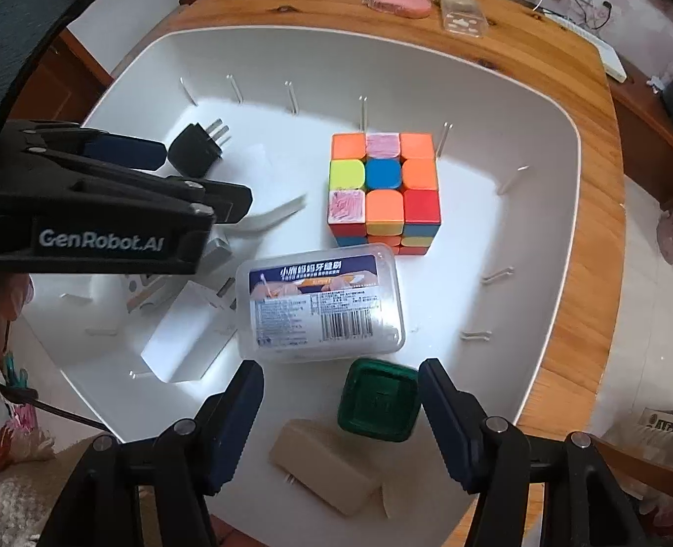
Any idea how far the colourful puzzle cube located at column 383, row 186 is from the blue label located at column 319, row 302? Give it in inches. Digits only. 2.5
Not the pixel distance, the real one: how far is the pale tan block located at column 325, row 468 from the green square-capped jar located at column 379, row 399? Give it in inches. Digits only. 1.8
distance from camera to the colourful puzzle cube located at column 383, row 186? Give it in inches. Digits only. 5.4
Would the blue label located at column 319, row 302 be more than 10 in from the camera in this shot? no
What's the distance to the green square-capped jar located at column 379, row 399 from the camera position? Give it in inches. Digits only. 5.0
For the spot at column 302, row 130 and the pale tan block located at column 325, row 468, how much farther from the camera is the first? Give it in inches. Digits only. 3.4
